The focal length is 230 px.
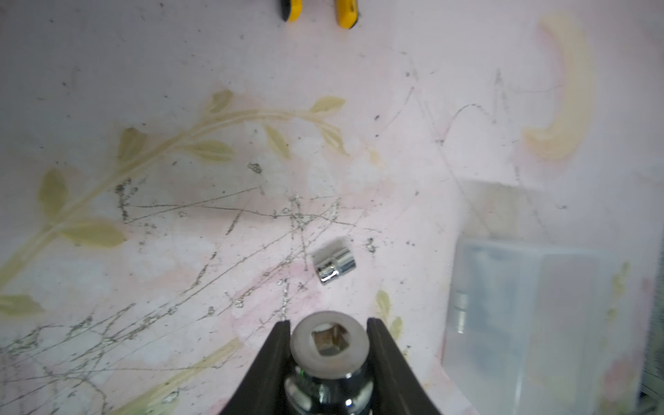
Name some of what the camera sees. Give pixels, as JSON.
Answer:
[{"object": "socket", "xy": [328, 347]}]

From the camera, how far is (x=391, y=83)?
0.194 meters

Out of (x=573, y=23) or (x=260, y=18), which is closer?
(x=260, y=18)

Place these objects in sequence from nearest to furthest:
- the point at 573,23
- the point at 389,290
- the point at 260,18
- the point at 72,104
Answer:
the point at 72,104
the point at 260,18
the point at 389,290
the point at 573,23

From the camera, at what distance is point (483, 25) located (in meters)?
0.224

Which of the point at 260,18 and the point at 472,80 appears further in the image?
the point at 472,80

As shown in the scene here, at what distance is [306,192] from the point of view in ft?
0.579

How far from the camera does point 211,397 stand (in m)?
0.164

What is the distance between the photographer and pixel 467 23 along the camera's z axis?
0.217m

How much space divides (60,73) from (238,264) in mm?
139

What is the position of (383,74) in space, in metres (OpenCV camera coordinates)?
(0.046, -0.099, 0.191)

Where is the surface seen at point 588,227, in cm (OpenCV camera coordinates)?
(35.3, 3.2, 31.4)

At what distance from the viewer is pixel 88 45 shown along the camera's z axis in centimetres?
12.8

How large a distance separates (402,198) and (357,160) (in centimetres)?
5.4

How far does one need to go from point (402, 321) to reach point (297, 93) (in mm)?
206

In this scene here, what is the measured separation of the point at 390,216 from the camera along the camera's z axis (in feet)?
0.670

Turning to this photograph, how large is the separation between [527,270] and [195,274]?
0.232m

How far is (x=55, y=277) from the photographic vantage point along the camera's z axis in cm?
13.1
